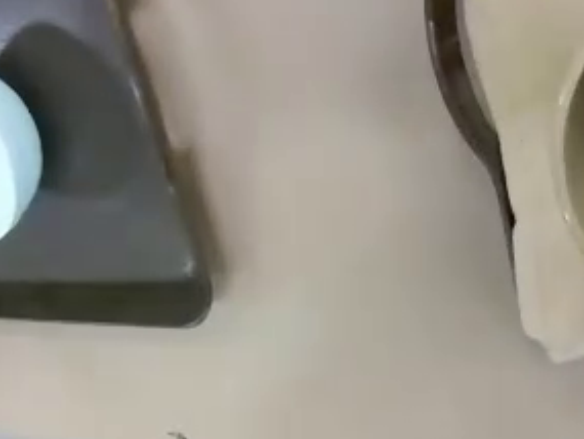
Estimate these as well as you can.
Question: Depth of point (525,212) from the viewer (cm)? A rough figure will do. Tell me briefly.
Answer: Approximately 31cm.

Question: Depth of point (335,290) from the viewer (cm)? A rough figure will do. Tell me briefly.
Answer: Approximately 41cm.

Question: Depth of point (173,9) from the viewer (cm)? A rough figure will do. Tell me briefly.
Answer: Approximately 38cm.

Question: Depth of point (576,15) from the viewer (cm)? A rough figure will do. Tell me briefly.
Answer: Approximately 28cm.

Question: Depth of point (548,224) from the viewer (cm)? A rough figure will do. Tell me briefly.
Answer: Approximately 31cm.

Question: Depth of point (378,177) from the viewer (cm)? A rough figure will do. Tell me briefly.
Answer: Approximately 37cm.

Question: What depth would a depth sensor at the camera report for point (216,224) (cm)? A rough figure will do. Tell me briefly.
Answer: Roughly 43cm from the viewpoint.

